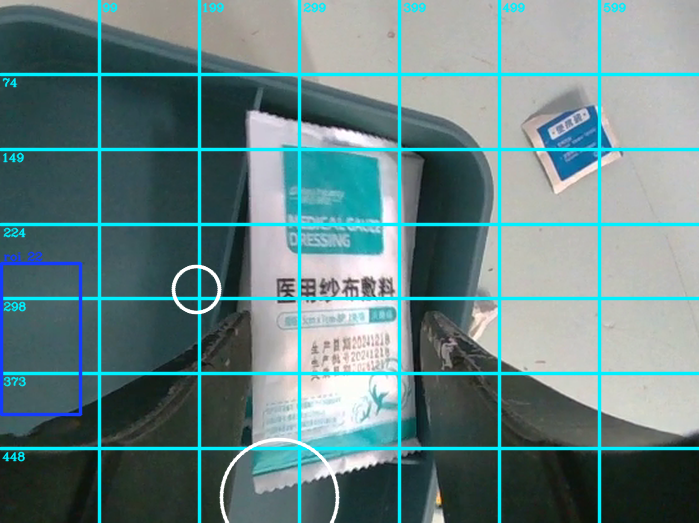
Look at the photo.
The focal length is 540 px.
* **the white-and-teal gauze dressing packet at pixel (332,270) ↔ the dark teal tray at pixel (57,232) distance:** 0.08 m.
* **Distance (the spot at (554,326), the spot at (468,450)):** 0.26 m.
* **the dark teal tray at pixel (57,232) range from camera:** 0.16 m.
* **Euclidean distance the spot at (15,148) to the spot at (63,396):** 0.07 m.
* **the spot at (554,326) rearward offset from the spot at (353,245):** 0.17 m.
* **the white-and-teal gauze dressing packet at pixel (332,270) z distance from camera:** 0.16 m.
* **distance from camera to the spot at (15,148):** 0.15 m.
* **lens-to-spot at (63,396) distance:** 0.16 m.
